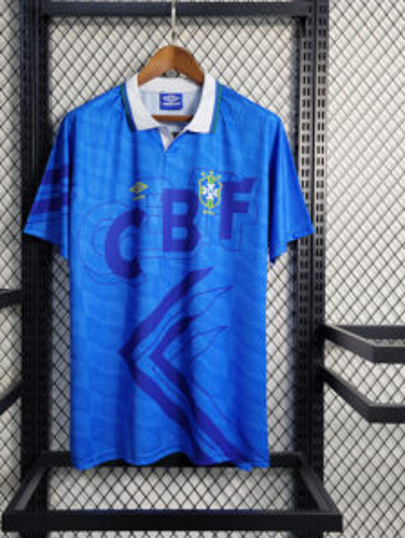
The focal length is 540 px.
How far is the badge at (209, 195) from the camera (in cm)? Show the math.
Endpoints: (209, 171), (209, 214)
Actual span: about 8.6 cm
Span in pixels = 214 - 171 = 43 px
Depth = focal length * actual span / span in pixels = 540 * 8.6 / 43 = 108.0 cm
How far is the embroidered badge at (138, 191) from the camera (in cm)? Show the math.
Endpoints: (138, 181), (138, 200)
Actual span: about 3.8 cm
Span in pixels = 200 - 181 = 19 px
Depth = focal length * actual span / span in pixels = 540 * 3.8 / 19 = 108.0 cm
